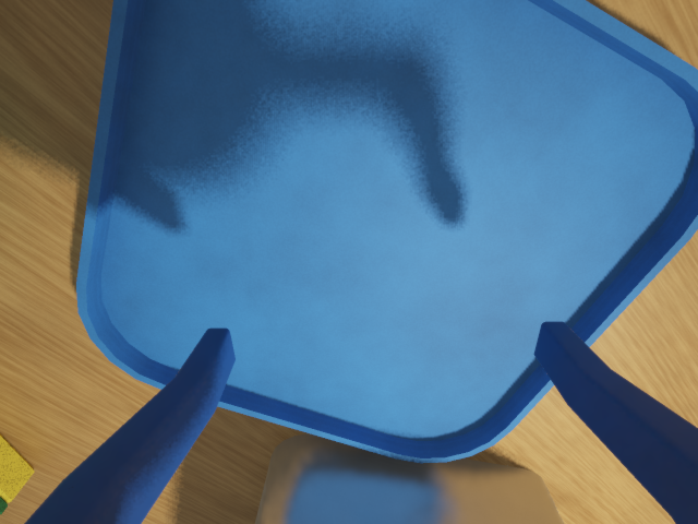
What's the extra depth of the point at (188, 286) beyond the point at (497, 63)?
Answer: 0.041 m.
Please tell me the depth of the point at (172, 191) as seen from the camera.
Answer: 0.153 m.
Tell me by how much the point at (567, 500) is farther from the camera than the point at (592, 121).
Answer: 0.113 m.
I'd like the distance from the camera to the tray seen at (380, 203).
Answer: 0.156 m.
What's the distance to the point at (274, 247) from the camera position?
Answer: 0.165 m.
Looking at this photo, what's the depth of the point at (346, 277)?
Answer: 0.172 m.
